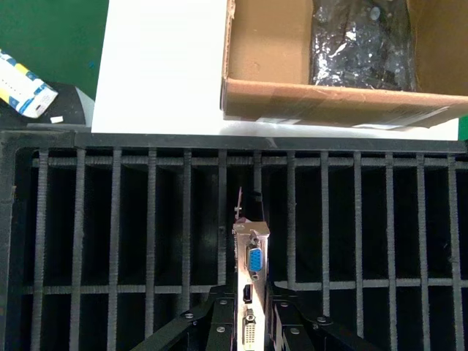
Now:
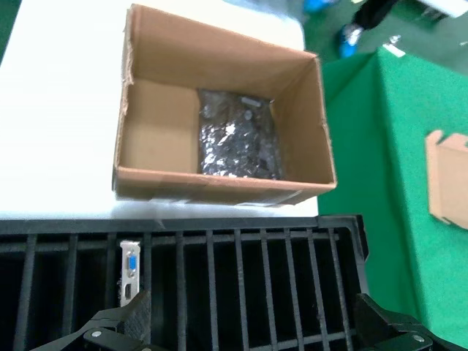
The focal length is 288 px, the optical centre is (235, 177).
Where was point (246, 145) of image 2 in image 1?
[370, 54]
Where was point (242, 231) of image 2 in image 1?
[363, 155]
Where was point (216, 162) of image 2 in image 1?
[331, 76]
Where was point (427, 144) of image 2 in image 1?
out of view
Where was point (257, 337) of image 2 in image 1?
[369, 268]
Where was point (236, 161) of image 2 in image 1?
[356, 75]
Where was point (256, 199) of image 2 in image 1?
[380, 119]
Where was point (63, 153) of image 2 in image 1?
[173, 72]
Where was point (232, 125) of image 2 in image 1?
[354, 29]
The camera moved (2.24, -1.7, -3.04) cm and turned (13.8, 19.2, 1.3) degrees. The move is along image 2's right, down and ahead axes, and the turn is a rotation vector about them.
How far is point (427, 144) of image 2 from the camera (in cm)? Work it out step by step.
Match in image 1: out of view, so can't triangulate
Estimated depth ≈ 84.4 cm
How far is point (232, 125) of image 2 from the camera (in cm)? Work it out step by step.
Match in image 1: (354, 29)
Lens distortion: small
With the camera's turn undone = (354, 29) rotated by (-13.8, -19.2, -1.3) degrees = (244, 114)
Disparity in x = 244 − 232 = 12 px
Pixels from centre = 244 − 235 = 9 px
Depth = (focal length × move right − pixels from centre × move ahead) ÷ disparity = (288 × 2.24 − 9 × (-3.04)) ÷ 12 = (645.12 − (-27.36)) ÷ 12 = 672.48 ÷ 12 = 56.0 cm
